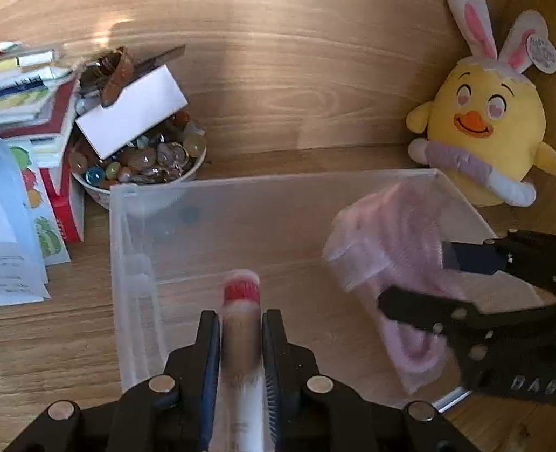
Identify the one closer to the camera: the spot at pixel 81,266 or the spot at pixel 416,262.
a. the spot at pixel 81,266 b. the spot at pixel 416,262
b
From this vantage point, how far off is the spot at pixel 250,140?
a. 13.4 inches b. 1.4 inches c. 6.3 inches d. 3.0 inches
a
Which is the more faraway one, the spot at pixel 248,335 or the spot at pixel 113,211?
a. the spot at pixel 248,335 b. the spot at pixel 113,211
b
